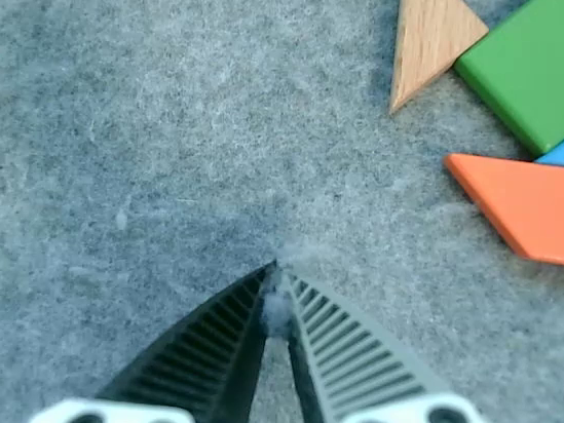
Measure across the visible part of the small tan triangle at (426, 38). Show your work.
Actual size: about 2.1 cm
Opposite edges: (396, 35), (474, 43)
Size in pixels = sqrt((474 - 396)^2 + (43 - 35)^2) = 78 px
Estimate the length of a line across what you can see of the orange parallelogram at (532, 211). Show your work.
Actual size: about 2.4 cm
Opposite edges: (526, 257), (539, 164)
Size in pixels = sqrt((539 - 526)^2 + (257 - 164)^2) = 94 px
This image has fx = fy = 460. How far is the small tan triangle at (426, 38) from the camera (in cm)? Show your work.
Depth = focal length * actual size / size in pixels = 460 * 2.1 / 78 = 12.4 cm
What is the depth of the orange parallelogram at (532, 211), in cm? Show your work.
Depth = focal length * actual size / size in pixels = 460 * 2.4 / 94 = 11.7 cm
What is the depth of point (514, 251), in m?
0.13
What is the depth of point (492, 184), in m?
0.12
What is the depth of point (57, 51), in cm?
14.8
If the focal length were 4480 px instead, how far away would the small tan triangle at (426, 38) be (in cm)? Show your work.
Depth = focal length * actual size / size in pixels = 4480 * 2.1 / 78 = 120.6 cm
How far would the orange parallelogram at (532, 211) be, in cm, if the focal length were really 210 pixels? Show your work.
Depth = focal length * actual size / size in pixels = 210 * 2.4 / 94 = 5.4 cm
